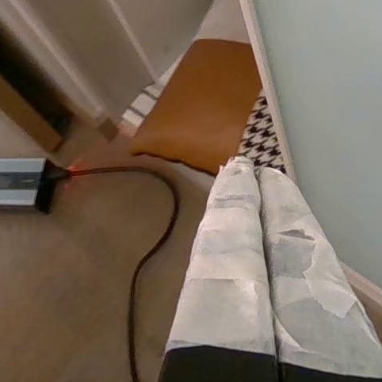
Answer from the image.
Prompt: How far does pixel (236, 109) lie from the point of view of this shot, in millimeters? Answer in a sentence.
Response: Seen from the camera, pixel (236, 109) lies at a depth of 777 mm.

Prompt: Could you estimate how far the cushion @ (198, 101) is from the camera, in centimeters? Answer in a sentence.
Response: The camera sees the cushion @ (198, 101) at a depth of 80.6 cm.

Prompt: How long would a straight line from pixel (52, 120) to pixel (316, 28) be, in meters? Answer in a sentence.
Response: The estimated distance from pixel (316, 28) to pixel (52, 120) is 0.845 m.

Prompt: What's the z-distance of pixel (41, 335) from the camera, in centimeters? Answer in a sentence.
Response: Along the camera's viewing axis, pixel (41, 335) is 93.7 cm out.

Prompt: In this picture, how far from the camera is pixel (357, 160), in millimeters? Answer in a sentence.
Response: From where the picture was taken, pixel (357, 160) is about 440 mm away.

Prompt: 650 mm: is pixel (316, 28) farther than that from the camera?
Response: No

